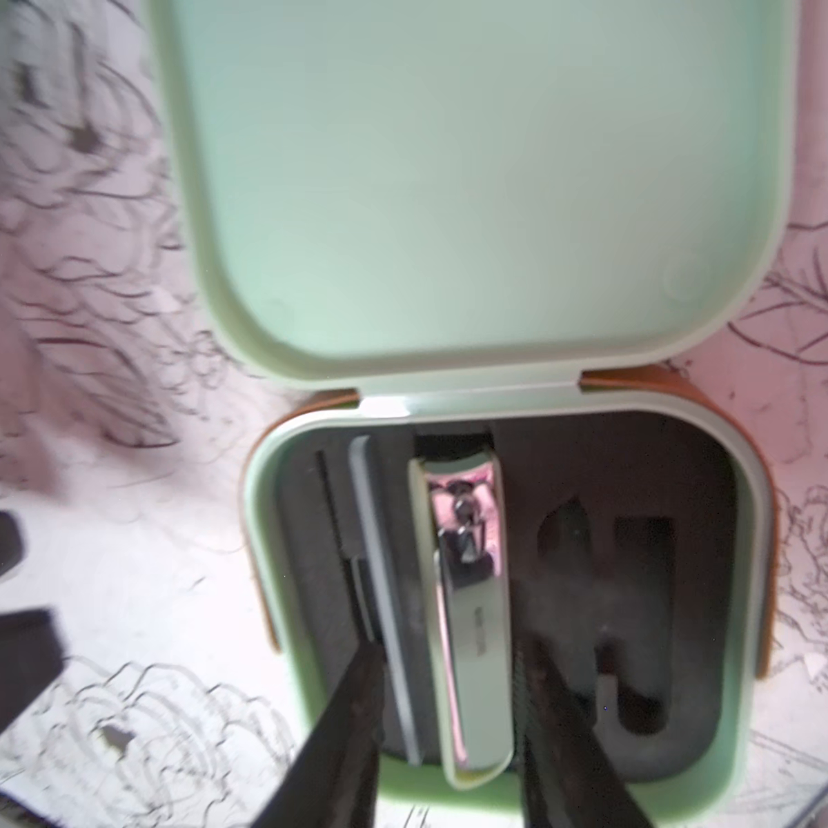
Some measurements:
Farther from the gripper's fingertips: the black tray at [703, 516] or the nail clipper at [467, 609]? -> The black tray.
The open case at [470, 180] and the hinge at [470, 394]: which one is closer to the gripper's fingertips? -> The hinge.
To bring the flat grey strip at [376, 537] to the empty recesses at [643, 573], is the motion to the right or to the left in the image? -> Right.
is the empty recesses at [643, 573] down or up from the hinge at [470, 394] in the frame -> Down.
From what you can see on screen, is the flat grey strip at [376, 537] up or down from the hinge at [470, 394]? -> Down.
